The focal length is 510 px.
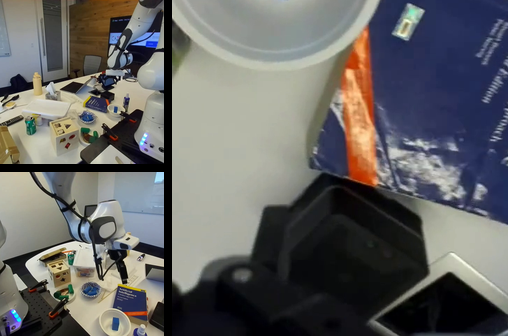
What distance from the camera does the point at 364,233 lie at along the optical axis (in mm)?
459

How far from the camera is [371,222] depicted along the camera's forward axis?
467 millimetres

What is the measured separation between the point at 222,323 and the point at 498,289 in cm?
54.6

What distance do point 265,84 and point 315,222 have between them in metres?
0.131

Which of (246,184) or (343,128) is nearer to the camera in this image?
(343,128)

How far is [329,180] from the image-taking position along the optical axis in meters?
0.488

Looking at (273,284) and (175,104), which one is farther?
(175,104)

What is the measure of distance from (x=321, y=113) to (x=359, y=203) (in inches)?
3.66

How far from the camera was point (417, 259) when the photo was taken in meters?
0.478

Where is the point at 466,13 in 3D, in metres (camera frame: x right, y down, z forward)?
(0.092, -0.112, 0.375)

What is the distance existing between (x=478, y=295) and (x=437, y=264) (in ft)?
0.251

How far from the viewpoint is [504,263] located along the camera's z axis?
57.8 centimetres

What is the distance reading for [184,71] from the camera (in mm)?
441

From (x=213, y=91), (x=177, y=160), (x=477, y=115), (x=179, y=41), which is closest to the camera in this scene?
(x=179, y=41)

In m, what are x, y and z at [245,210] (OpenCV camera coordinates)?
(-0.099, 0.044, 0.532)

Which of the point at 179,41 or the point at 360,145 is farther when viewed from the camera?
the point at 360,145

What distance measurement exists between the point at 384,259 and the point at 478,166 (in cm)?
12.1

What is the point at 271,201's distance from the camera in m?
0.526

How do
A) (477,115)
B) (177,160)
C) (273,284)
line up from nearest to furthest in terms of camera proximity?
(273,284), (477,115), (177,160)

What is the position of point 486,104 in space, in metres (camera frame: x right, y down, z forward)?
(0.117, -0.051, 0.413)

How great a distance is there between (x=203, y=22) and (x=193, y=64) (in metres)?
0.078

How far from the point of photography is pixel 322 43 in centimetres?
37.1

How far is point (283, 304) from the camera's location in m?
0.099
